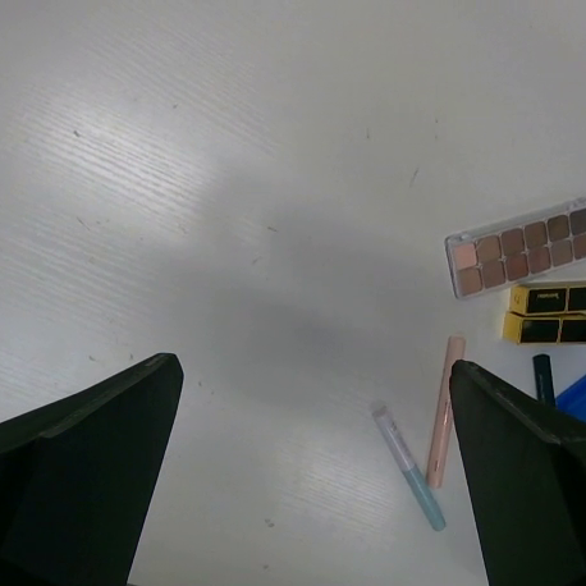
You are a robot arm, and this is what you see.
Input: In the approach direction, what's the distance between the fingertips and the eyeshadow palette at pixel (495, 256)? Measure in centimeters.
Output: Something like 20.5 centimeters.
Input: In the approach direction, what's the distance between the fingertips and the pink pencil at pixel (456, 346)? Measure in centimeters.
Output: Something like 15.5 centimeters.
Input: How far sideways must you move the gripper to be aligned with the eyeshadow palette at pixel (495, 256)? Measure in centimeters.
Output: It comes to 13.3 centimeters right.
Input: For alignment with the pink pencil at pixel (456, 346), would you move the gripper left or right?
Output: Right, judging by the image.
